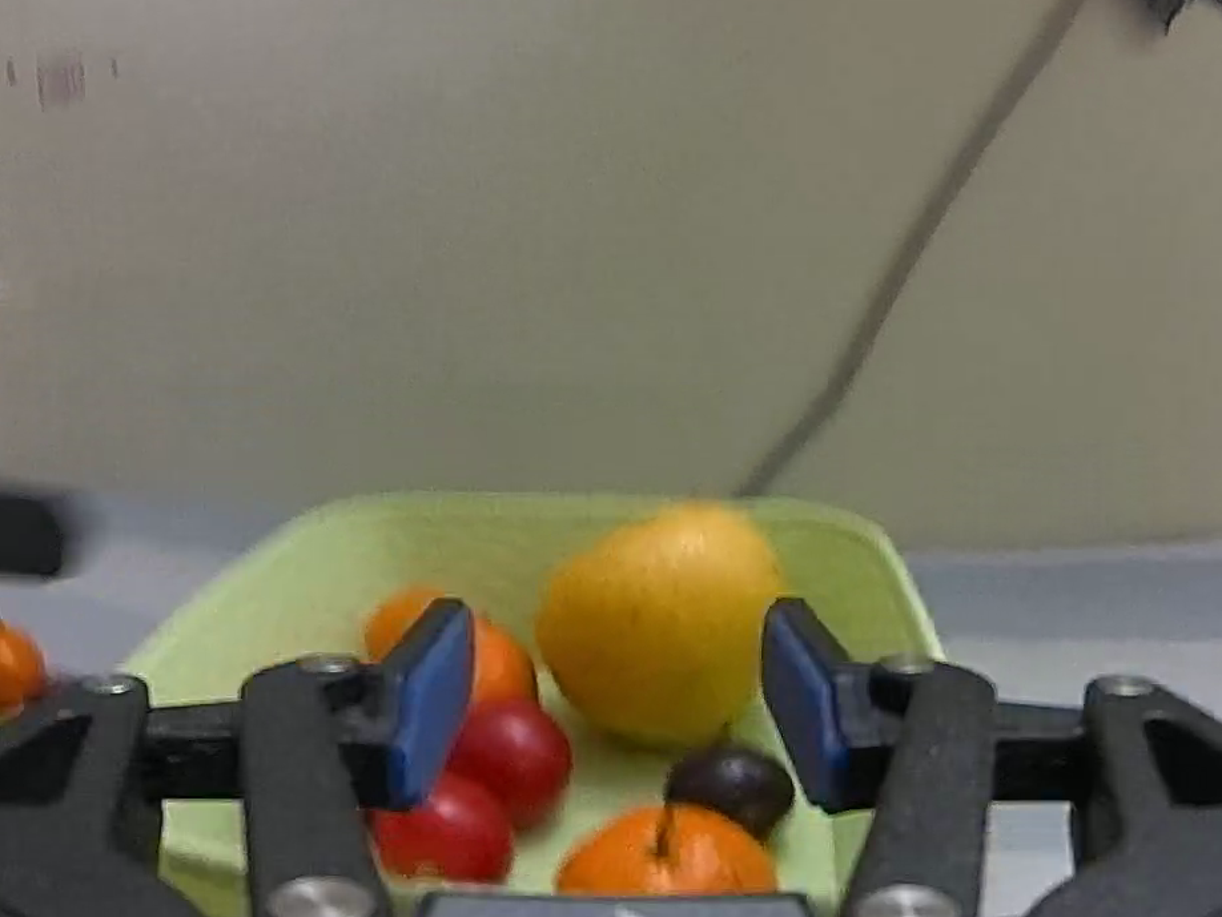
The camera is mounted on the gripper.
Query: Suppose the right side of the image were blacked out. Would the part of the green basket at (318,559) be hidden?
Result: no
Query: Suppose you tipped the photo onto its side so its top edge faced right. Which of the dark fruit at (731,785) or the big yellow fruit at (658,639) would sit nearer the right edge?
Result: the big yellow fruit
